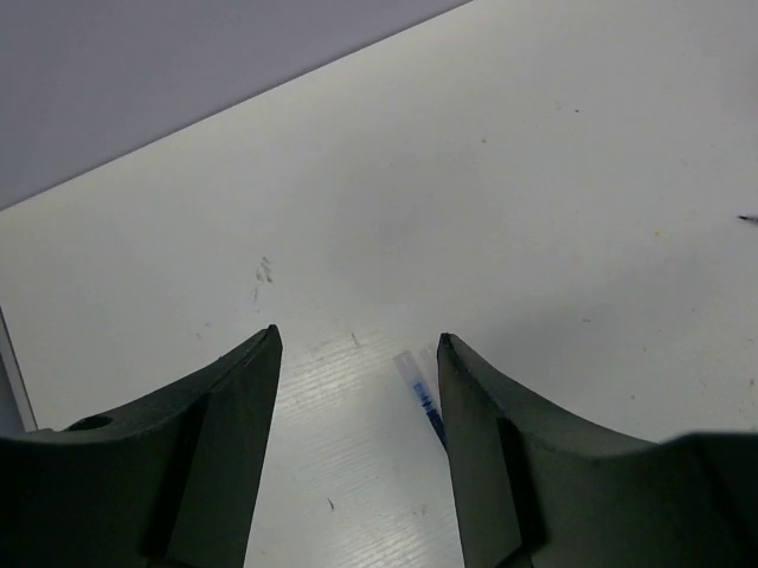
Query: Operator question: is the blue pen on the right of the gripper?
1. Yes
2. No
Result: 1
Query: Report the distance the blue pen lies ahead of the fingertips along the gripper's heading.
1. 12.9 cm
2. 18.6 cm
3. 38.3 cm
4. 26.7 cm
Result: 1
